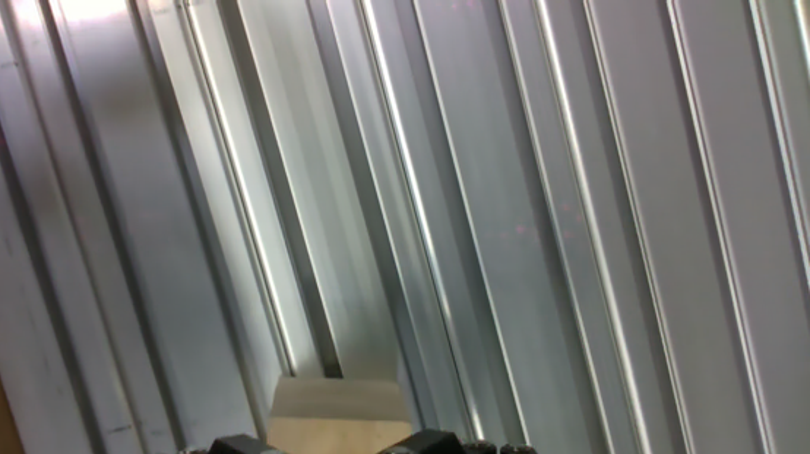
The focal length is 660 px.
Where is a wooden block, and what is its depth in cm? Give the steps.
Pixel: (339, 418)
Opposite edges: (270, 421), (411, 424)
Size in pixels = sqrt((411 - 270)^2 + (424 - 421)^2) = 141 px
Physical size: about 5.8 cm
Depth = focal length * physical size / size in pixels = 660 * 5.8 / 141 = 27.1 cm
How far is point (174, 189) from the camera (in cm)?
31.6
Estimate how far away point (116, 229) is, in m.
0.32
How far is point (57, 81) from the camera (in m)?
0.31
